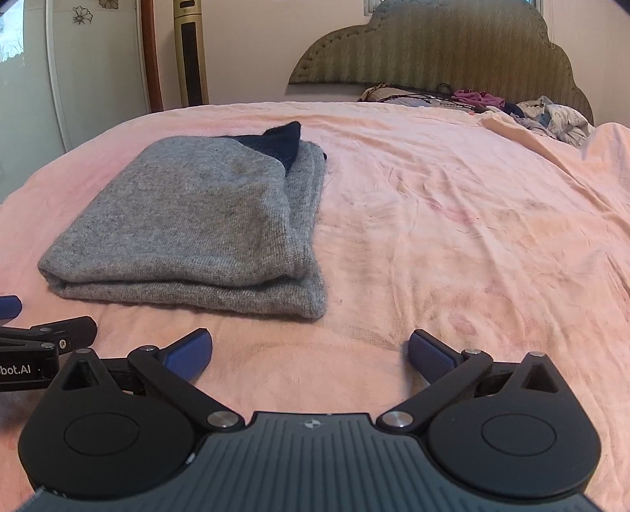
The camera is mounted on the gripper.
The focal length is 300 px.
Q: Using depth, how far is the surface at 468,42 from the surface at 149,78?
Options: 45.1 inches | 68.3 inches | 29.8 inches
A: 68.3 inches
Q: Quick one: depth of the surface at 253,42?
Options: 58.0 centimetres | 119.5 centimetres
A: 119.5 centimetres
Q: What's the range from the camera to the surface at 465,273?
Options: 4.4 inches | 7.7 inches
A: 7.7 inches
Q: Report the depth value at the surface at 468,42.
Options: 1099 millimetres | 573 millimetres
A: 1099 millimetres
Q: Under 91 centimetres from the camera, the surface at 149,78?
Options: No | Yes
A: No
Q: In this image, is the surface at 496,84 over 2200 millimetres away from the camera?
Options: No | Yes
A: No
